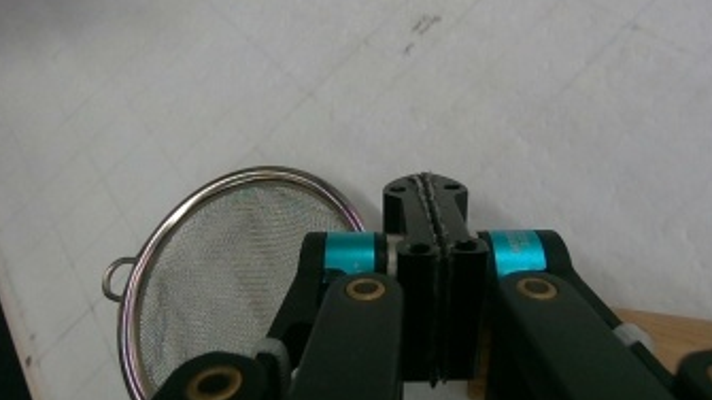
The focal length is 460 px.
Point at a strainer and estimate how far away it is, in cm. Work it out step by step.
Pixel: (213, 273)
Endpoints: (121, 360), (325, 183)
Size in pixels = sqrt((325 - 121)**2 + (360 - 183)**2) = 270 px
Real size ~ 6.7 cm
Depth = focal length * real size / size in pixels = 460 * 6.7 / 270 = 11.4 cm
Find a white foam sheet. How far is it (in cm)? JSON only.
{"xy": [587, 75], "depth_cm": 12.0}
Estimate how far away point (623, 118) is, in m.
0.113
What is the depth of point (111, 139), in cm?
17.1
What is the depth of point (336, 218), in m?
0.115
